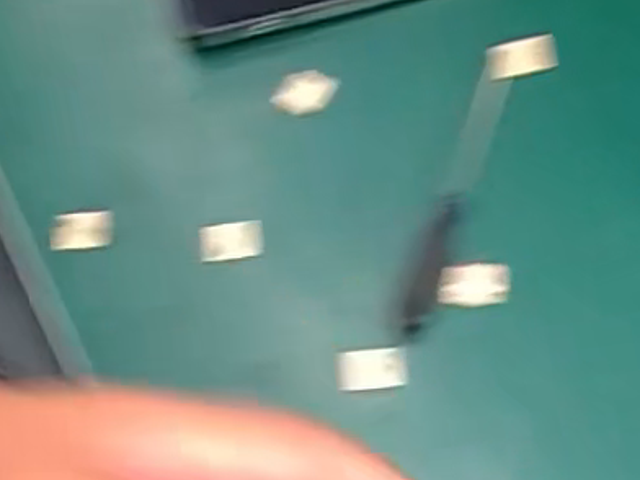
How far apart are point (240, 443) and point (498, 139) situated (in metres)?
0.200

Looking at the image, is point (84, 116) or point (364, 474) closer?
point (364, 474)

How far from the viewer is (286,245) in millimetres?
413

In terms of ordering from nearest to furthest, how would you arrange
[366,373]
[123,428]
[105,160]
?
[123,428]
[366,373]
[105,160]

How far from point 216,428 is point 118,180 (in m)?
0.186

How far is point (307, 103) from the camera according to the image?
438 millimetres

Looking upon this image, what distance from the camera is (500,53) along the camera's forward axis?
43.8 centimetres

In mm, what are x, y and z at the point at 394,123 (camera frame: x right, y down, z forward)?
(30, -47, 427)

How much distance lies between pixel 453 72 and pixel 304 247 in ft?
0.323

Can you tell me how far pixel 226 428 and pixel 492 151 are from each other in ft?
0.638

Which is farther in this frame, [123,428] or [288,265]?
[288,265]

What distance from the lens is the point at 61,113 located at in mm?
448

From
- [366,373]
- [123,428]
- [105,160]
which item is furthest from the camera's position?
[105,160]

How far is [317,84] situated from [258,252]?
7.8 cm

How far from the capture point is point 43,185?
0.433m

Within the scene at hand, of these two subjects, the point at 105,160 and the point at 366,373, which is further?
the point at 105,160

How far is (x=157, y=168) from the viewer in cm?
43.3

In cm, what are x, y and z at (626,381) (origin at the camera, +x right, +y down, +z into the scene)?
(12.0, 5.6, 40.5)

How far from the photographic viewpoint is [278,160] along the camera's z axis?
0.429 metres

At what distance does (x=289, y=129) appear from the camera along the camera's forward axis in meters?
0.435

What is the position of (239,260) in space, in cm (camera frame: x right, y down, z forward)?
(-3.2, 0.8, 41.2)

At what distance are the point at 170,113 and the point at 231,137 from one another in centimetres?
3.0

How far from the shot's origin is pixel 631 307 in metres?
0.404
